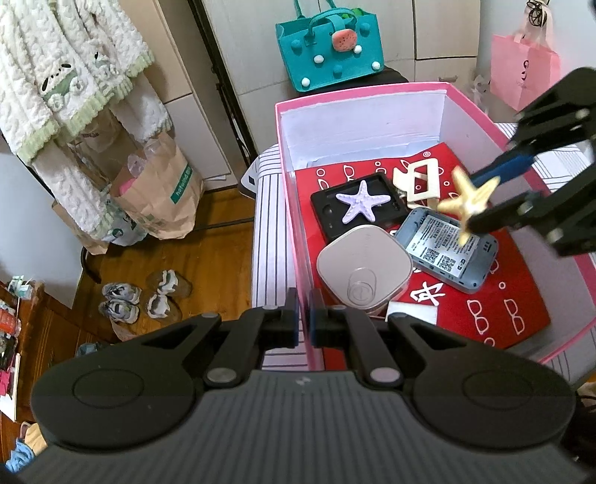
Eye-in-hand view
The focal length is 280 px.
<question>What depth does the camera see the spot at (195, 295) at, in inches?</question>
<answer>40.9 in</answer>
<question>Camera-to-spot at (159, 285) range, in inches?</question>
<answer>40.6 in</answer>
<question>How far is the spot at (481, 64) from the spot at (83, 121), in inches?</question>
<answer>57.9 in</answer>
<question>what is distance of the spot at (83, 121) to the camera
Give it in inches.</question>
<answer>20.4 in</answer>
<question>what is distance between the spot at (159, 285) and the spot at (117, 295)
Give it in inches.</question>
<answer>9.1 in</answer>
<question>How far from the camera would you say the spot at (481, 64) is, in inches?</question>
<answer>34.2 in</answer>
